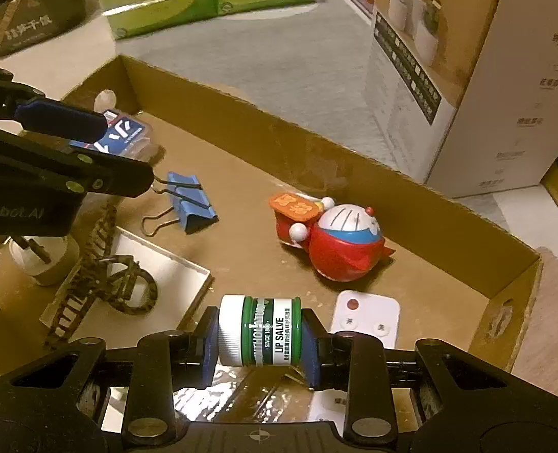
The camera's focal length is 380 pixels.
[request] Which object has the greater depth, the surface at (532, 232) or the lip salve jar at (260, 330)?
1: the surface at (532, 232)
2: the lip salve jar at (260, 330)
[reply] 1
[request] how far away is the white product box at (500, 77) from the camera in this shot
1: 8.3 cm
2: 17.2 cm
3: 4.0 cm
4: 1.9 cm
[reply] 2
[request] What's the distance between the lip salve jar at (260, 330) and the surface at (365, 242)?
1: 4.8 cm
2: 9.5 cm
3: 19.0 cm
4: 37.8 cm
[reply] 2
[request] Please give distance of the white product box at (500, 77) from the flat white card at (168, 276).
1: 12.3 cm
2: 23.2 cm
3: 82.0 cm
4: 43.6 cm
[reply] 2
[request] Camera-wise, the flat white card at (168, 276) or the surface at (365, 242), which is closer?
1: the surface at (365, 242)
2: the flat white card at (168, 276)
[reply] 1
[request] Report the depth value at the surface at (418, 131).
1: 6.1 cm
2: 24.0 cm
3: 12.1 cm
4: 47.6 cm
[reply] 2
